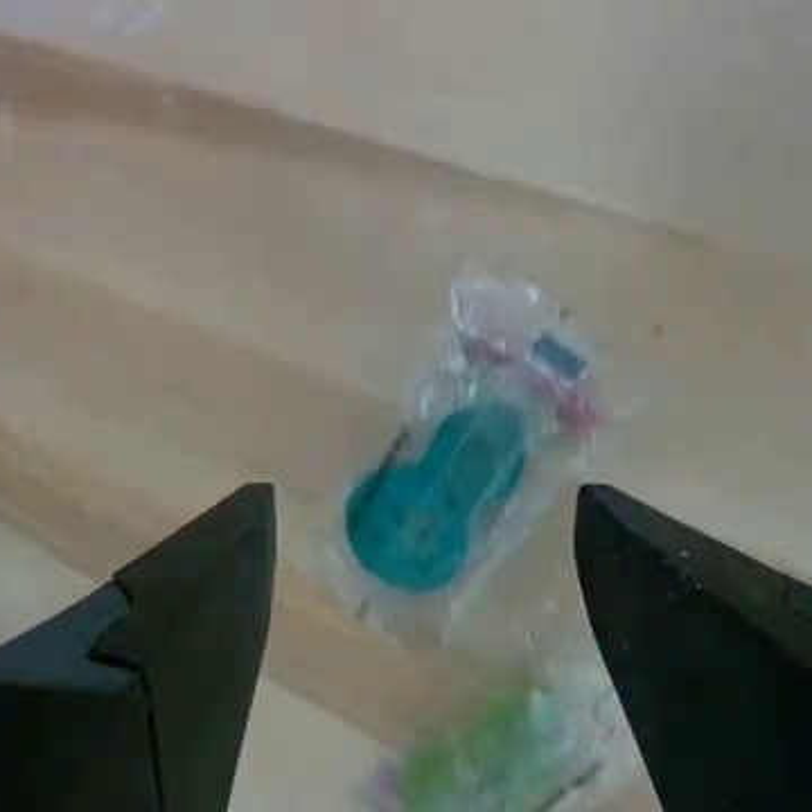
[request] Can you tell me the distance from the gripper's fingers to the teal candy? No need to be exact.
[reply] 3 centimeters.
